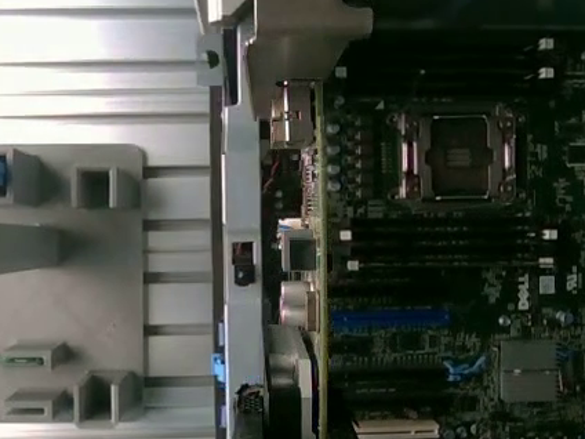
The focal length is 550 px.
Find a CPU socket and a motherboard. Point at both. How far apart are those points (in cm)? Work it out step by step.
CPU socket: at (458, 147), depth: about 39.4 cm
Motherboard: at (471, 180), depth: about 39.5 cm
Difference across the image: about 2.6 cm
Depth difference = 39.5 - 39.4 = 0.1 cm
Total distance = sqrt(difference across the image^2 + depth difference^2) = sqrt(2.6^2 + 0.1^2) = 2.6 cm
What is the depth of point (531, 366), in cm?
39.9
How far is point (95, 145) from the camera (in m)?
0.40
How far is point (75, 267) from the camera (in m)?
0.41
